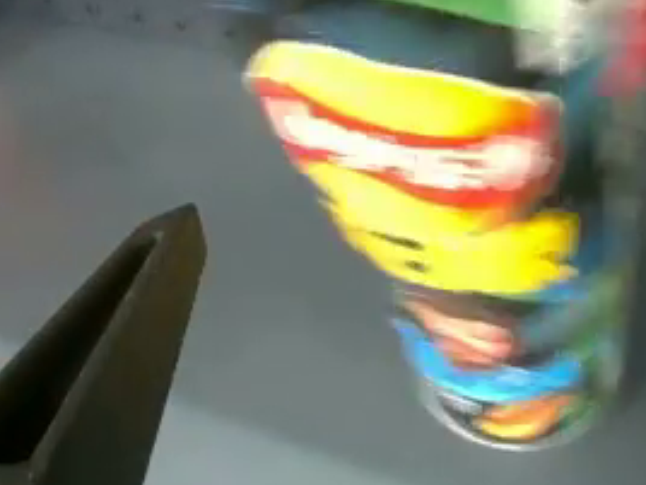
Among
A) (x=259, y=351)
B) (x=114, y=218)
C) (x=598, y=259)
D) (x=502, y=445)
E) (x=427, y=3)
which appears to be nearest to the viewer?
(x=427, y=3)

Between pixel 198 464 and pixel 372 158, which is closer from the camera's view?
pixel 372 158

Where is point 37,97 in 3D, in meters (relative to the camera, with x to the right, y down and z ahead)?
(-0.127, -0.065, 0.388)

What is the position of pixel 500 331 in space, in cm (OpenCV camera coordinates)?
(3.8, 1.9, 16.4)

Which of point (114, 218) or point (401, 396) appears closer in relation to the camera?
point (401, 396)

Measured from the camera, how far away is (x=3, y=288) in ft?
1.089

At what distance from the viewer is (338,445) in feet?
0.867

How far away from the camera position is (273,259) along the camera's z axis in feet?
1.014

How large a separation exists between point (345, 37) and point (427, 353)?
0.118 metres

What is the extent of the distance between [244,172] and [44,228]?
0.084m

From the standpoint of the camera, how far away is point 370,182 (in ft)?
0.397

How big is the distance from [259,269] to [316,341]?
39 mm

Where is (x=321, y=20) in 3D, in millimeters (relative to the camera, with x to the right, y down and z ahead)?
(0, -25, 93)

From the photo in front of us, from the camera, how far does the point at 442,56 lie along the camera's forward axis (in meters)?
0.092

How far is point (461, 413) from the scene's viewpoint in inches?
9.15

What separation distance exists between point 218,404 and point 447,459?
0.082 meters

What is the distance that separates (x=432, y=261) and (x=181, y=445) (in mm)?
166

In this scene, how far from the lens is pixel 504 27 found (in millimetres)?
89

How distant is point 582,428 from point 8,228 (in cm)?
24.2

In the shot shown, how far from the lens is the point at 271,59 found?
106 millimetres

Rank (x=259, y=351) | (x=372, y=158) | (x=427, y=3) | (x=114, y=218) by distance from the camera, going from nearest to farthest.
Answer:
(x=427, y=3) < (x=372, y=158) < (x=259, y=351) < (x=114, y=218)

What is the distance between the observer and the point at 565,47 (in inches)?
3.73

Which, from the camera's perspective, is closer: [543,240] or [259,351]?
[543,240]
